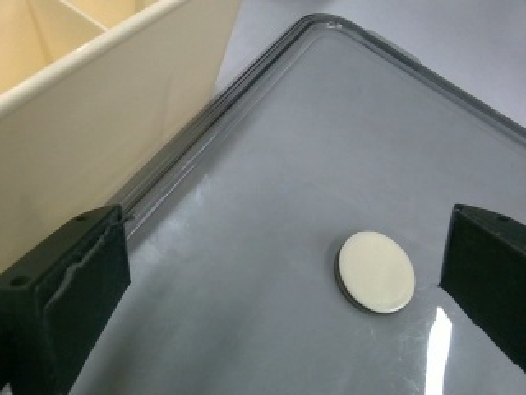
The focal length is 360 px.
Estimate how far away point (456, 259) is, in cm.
8.1
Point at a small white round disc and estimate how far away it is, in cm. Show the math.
Position in the image: (375, 272)
Edge pixels: (338, 260), (414, 285)
Apparent span = √((414 − 338)² + (285 − 260)²) = 80 px
Actual span ≈ 3.5 cm
Distance = focal length × actual span / apparent span = 360 × 3.5 / 80 = 15.8 cm
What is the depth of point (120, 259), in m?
0.084
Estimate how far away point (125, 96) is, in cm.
10.0
